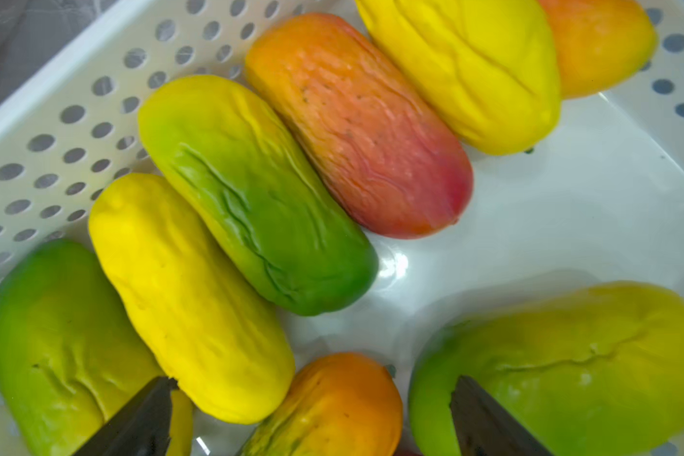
> The white perforated basket located at (7, 186), relative to the gripper: left side or right side? Reply in plain English.
Measured against the claw, the white perforated basket located at (7, 186) lies left.
> Which direction along each gripper axis, and how far, to get the fingertips on the orange-green mango located at (325, 422)? Reply in plain English.
The fingertips will meet the orange-green mango located at (325, 422) after a gripper-frame move of 0.4 cm to the right, 3.8 cm down and 1.6 cm forward.
> How much reach is still needed along the approach axis to get level with the white perforated basket located at (7, 186)? Reply in plain English.
The remaining forward travel before the fingers are even with the white perforated basket located at (7, 186) is 4.9 cm.
> Does pointing the jaws straight at the white perforated basket located at (7, 186) require an upward or a downward shift in the gripper camera image? Reply in plain English.
In the wrist camera image, pointing straight at the white perforated basket located at (7, 186) requires the gripper to move up.
